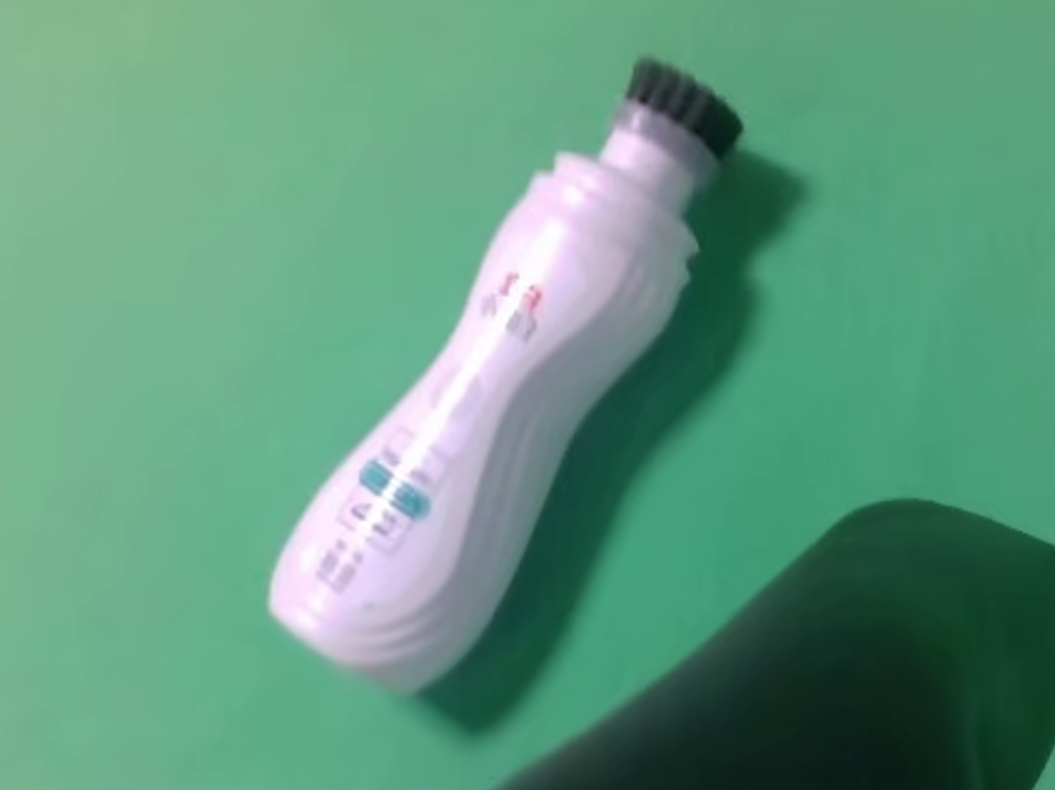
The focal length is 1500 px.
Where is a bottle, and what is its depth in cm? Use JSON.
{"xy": [400, 556], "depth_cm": 31.1}
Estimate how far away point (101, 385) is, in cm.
40.3
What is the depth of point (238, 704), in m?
0.36
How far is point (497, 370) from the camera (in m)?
0.31
